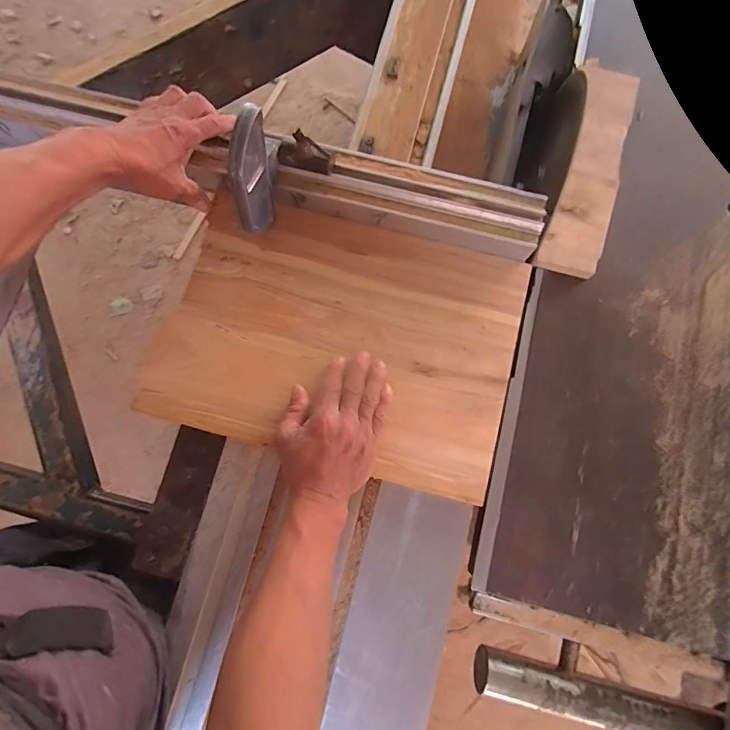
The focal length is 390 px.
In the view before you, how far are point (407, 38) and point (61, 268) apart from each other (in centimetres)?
146.1

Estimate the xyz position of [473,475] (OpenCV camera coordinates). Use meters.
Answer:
(0.123, 0.125, 0.448)

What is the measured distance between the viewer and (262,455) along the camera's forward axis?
0.475 m

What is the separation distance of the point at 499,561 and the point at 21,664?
0.428 meters

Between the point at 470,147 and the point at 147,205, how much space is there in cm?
131.6

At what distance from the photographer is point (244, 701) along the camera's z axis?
28.9cm

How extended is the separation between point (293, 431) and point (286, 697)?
21.5 centimetres

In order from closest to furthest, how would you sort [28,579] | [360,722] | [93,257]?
1. [28,579]
2. [360,722]
3. [93,257]

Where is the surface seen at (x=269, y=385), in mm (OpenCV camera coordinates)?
(-113, 25, 463)

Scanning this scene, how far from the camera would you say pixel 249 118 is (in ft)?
1.229

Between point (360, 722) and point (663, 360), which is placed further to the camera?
point (663, 360)

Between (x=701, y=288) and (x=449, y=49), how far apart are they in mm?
531

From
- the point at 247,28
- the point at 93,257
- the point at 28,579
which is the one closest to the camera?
the point at 28,579

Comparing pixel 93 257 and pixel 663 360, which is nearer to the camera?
pixel 663 360

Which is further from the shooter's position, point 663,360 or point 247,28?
point 247,28

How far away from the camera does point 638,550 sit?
45.0 centimetres

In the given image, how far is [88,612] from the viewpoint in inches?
12.43

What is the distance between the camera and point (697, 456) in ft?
1.538

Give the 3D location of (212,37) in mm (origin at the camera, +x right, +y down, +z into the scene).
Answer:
(-382, -820, 989)

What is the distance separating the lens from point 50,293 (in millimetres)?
1405

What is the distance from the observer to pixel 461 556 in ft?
1.475

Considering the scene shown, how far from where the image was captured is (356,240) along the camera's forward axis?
1.627ft

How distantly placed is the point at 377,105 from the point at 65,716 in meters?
0.774
